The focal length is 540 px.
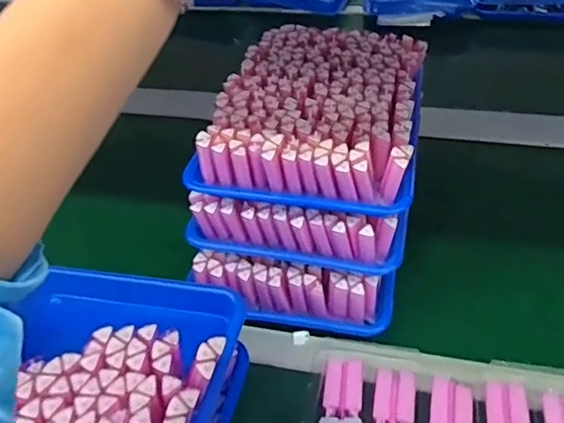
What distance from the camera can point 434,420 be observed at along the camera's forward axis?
1.810 ft

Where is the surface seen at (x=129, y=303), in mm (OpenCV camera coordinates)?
(-156, 91, 597)

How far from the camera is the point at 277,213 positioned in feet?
1.96

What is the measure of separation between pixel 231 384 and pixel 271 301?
0.10 meters

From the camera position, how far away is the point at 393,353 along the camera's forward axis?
605mm

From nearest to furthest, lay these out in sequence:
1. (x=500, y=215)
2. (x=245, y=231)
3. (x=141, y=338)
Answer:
(x=141, y=338), (x=245, y=231), (x=500, y=215)

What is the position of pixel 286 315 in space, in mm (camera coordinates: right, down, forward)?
(6, 115, 653)

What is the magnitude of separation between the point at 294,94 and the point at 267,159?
0.12 meters

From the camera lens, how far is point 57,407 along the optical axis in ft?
1.50

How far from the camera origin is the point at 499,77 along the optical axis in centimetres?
132.0

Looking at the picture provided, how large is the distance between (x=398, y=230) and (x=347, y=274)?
75 millimetres

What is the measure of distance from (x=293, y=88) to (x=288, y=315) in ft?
0.87

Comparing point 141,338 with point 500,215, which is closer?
point 141,338

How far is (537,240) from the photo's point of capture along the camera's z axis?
0.86 meters

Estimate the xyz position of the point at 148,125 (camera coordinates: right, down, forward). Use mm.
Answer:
(-234, -155, 959)

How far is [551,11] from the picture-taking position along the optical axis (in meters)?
1.12

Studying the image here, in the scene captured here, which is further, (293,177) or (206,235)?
(206,235)

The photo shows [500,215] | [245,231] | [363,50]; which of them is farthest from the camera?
[500,215]

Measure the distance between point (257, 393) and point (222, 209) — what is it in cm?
21.3

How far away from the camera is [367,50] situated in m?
0.70

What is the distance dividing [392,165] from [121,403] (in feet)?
1.03

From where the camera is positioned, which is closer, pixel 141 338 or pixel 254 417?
pixel 141 338

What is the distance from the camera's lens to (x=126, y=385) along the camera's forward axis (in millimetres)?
465
